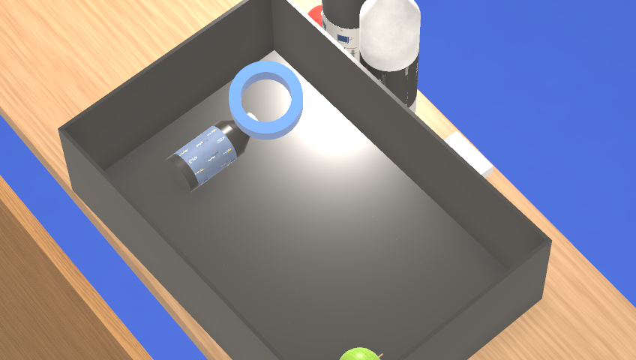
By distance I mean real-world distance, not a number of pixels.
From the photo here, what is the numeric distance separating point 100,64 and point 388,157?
19.02 inches

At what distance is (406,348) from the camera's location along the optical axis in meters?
2.749

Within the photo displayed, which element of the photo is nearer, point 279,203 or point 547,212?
point 279,203

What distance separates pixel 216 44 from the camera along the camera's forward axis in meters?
2.893

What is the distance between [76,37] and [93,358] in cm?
63.8

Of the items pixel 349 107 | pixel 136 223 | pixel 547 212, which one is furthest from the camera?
pixel 547 212

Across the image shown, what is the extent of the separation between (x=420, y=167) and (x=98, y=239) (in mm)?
1251

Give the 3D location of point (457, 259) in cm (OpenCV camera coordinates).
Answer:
(20.5, 11.7, 282.4)

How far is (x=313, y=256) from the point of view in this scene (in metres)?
2.831

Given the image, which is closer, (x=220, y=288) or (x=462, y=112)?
(x=220, y=288)

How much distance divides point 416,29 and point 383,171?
0.824ft

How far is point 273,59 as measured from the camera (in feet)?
9.901

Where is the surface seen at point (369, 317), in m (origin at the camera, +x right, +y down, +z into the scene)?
(0.074, 0.199, 2.776)

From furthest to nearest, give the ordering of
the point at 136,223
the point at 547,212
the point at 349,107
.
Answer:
the point at 547,212
the point at 349,107
the point at 136,223

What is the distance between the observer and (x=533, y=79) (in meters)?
4.123

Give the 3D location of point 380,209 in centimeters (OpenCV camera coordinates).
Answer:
(9.3, 4.4, 287.1)

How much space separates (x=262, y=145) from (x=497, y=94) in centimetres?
126.6

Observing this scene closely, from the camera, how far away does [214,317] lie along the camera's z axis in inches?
105.83

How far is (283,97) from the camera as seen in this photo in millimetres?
2980

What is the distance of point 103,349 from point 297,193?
485 millimetres

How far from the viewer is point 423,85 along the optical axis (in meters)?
4.119

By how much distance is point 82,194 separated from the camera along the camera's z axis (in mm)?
2871
